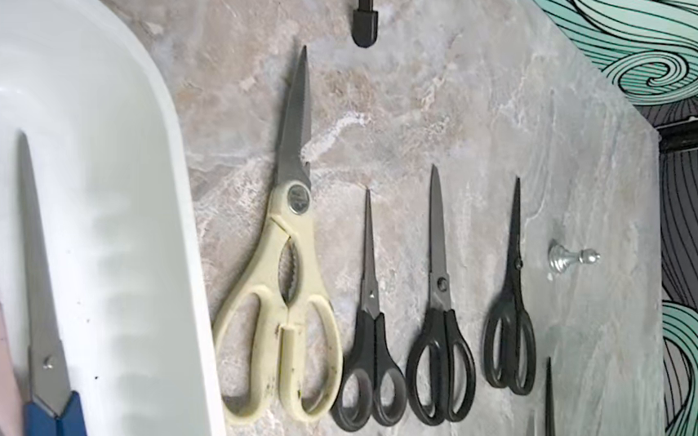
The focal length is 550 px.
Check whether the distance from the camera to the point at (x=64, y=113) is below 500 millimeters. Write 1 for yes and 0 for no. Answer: 1
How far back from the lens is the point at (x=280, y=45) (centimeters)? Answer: 32.8
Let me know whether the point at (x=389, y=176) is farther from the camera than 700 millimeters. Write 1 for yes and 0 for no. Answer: 0
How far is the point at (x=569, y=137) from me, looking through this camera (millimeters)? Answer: 591
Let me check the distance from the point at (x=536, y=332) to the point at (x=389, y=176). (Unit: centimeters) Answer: 21.3
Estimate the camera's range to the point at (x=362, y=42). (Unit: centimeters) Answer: 37.1
